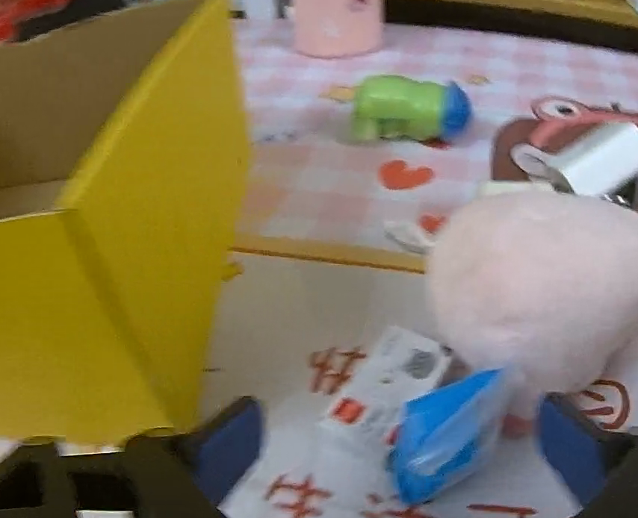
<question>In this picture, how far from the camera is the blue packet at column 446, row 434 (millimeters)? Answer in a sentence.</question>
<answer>In this image, the depth of the blue packet at column 446, row 434 is roughly 163 millimeters.</answer>
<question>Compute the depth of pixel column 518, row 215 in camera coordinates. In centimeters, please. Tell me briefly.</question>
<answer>The depth of pixel column 518, row 215 is 18.5 centimeters.</answer>
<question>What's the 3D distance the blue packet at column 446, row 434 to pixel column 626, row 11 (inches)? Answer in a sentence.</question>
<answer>The direct distance between the blue packet at column 446, row 434 and pixel column 626, row 11 works out to 20.2 inches.</answer>
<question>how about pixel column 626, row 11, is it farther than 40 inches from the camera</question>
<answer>no</answer>
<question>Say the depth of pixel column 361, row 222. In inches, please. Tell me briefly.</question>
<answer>The depth of pixel column 361, row 222 is 12.0 inches.</answer>
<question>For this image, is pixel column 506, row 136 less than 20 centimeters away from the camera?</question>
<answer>no</answer>
